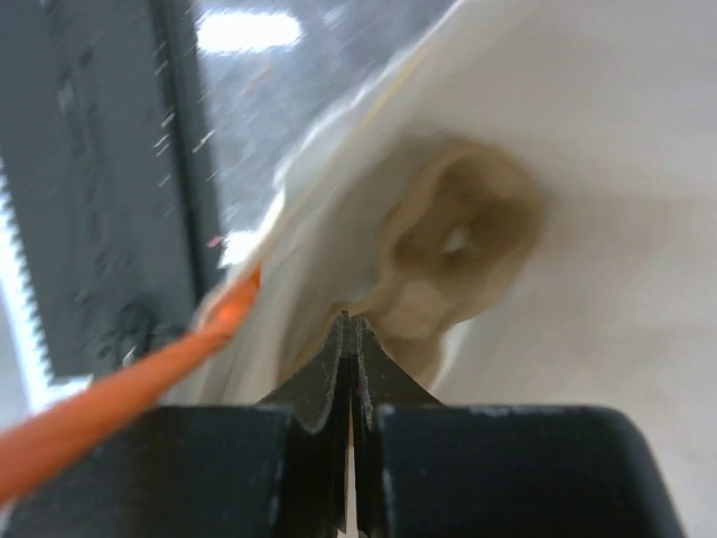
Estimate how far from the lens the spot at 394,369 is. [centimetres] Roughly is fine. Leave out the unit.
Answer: 10
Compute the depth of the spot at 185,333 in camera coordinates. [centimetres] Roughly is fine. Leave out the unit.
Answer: 32
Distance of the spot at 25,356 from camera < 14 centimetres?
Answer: Nope
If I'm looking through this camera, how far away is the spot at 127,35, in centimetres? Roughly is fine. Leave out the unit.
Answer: 27
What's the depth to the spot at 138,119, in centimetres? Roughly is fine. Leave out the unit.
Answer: 28
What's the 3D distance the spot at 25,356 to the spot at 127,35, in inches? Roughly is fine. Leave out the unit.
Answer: 9
